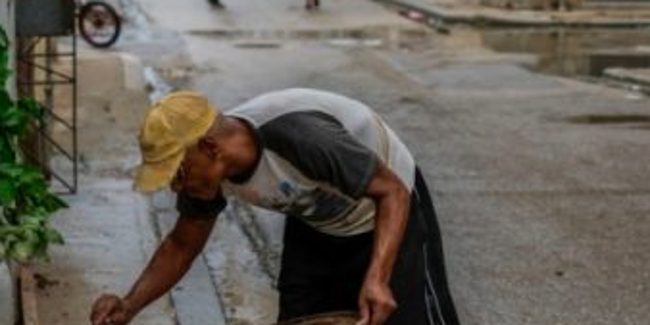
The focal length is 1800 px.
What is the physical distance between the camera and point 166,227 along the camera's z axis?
374 inches

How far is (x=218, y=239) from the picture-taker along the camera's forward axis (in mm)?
9391

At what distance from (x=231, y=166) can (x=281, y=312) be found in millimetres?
688

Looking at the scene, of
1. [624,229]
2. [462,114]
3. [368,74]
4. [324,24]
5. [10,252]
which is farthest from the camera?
[324,24]

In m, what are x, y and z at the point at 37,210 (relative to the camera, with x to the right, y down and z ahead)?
(-1.06, 0.18, 6.74)

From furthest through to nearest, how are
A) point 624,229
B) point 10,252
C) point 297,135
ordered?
point 624,229, point 10,252, point 297,135

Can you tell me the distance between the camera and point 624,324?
7.27m

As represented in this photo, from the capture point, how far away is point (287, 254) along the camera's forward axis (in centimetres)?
501

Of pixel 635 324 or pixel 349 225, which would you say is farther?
pixel 635 324

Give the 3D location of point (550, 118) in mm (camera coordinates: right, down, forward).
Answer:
(1762, -346, 13947)

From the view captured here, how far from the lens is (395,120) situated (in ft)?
45.2

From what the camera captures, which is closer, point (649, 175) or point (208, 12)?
point (649, 175)

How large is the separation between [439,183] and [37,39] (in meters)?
2.50

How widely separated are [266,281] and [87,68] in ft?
26.9

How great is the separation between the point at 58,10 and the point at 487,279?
2415 mm

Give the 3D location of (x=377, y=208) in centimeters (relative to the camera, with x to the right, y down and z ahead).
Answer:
(13, 12, 455)

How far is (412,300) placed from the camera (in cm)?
488

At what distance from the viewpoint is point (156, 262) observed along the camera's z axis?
4.89 meters

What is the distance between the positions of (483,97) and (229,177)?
36.4 ft

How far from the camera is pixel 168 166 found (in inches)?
171

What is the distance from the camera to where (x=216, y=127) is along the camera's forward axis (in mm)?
4406

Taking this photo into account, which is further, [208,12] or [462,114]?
[208,12]

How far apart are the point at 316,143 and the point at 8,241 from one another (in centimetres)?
233
